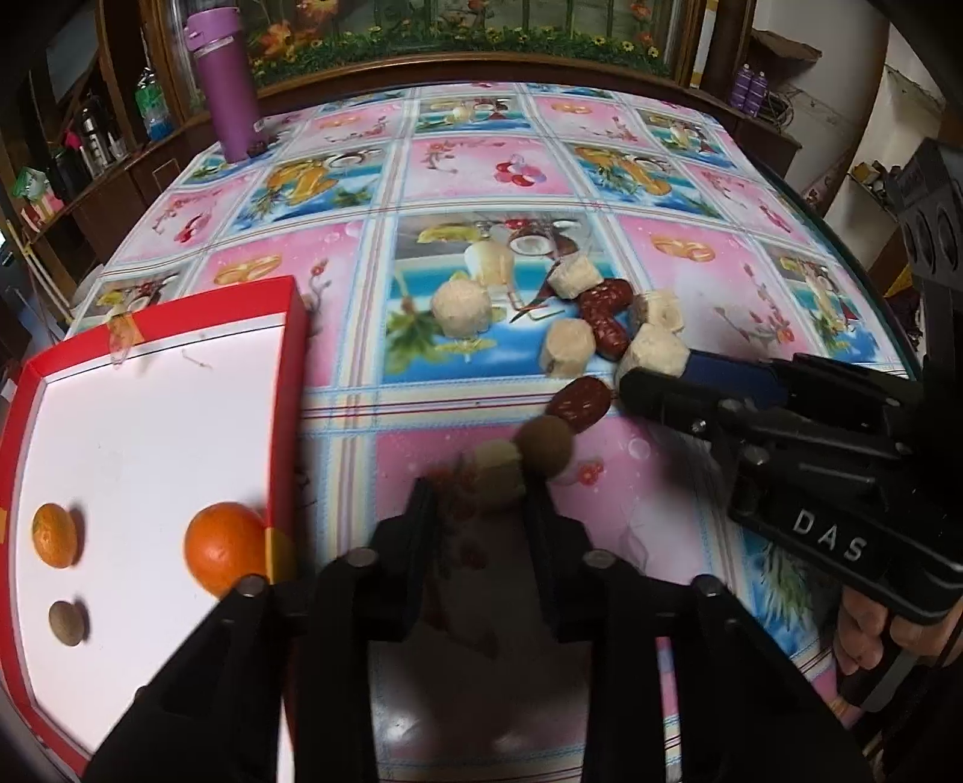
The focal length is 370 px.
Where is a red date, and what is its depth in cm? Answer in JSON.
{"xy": [581, 398], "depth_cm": 13.2}
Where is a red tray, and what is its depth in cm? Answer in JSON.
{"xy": [289, 386], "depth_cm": 13.1}
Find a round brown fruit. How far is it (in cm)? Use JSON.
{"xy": [545, 449], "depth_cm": 11.9}
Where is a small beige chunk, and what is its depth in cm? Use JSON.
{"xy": [497, 470], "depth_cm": 11.6}
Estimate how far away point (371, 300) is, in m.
0.175
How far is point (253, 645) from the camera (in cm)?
4.8
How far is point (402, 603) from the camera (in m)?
0.069
